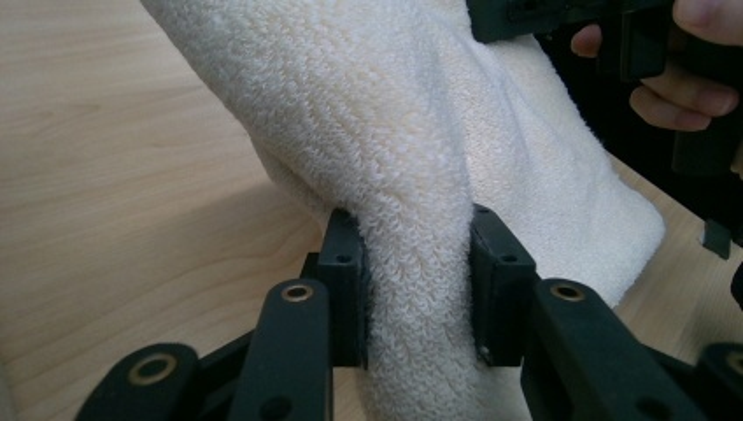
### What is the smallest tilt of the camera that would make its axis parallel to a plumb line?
42 degrees

